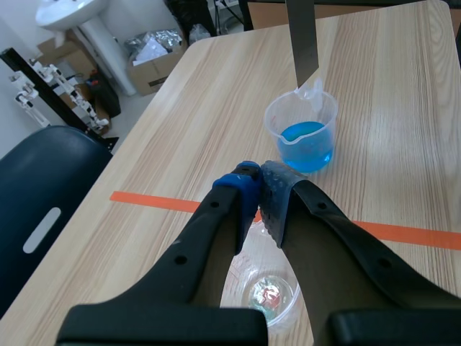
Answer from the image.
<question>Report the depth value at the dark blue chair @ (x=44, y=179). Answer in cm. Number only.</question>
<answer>61.4</answer>
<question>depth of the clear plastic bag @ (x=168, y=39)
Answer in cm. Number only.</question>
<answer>214.3</answer>
